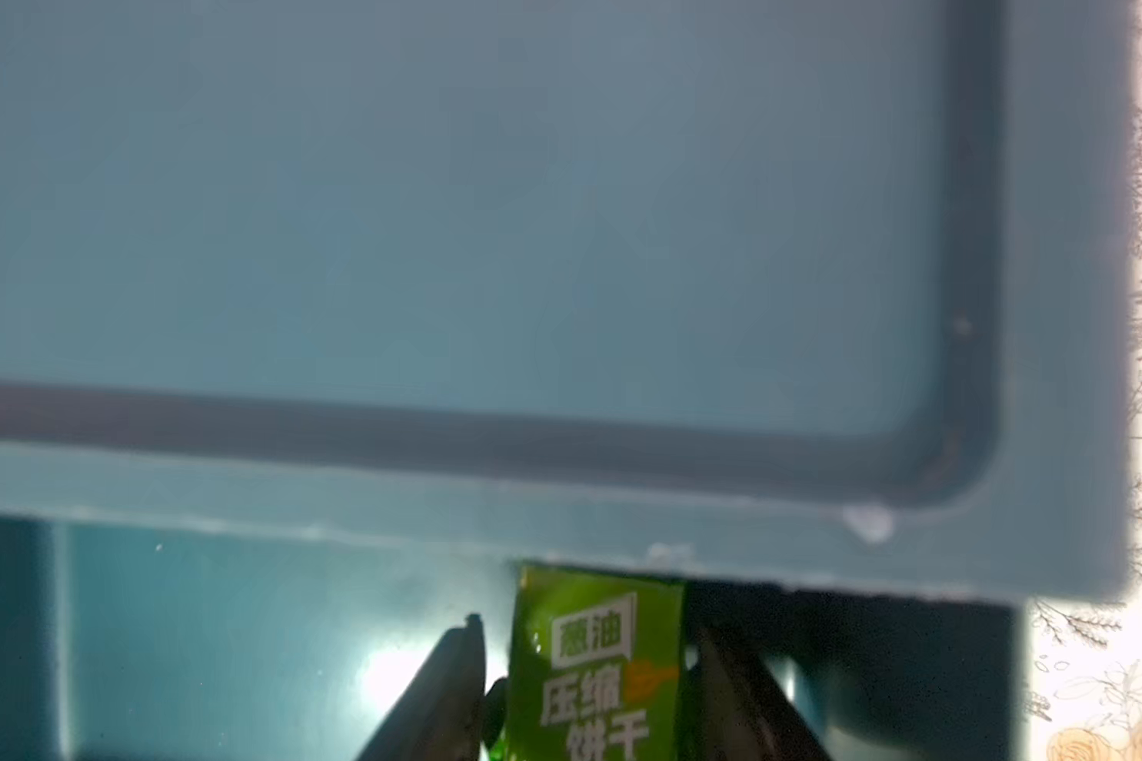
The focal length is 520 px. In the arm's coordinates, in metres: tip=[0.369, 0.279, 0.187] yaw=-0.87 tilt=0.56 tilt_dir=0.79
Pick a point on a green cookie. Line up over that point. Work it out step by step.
Green cookie: pixel (593, 690)
Where the gripper would land: (589, 663)
Gap right in the image ≈ 0.001 m
Gap up in the image ≈ 0.000 m
Image right, in the arm's axes = (cos(yaw), sin(yaw)) = (cos(-0.87), sin(-0.87)) = (0.645, -0.764)
Image up, in the arm's axes = (-sin(yaw), cos(yaw)) = (0.764, 0.645)
Move = gap right · image right + gap up · image up = 0.001 · (0.645, -0.764) + 0.000 · (0.764, 0.645) = (0.001, -0.001) m
Target = tip + move = (0.369, 0.279) + (0.001, -0.001) = (0.370, 0.278) m
Length of the move = √(0.001² + (-0.001)²) = 0.001 m
Lined up before moving (within 0.02 m)? 0.001 < 0.02, so yes
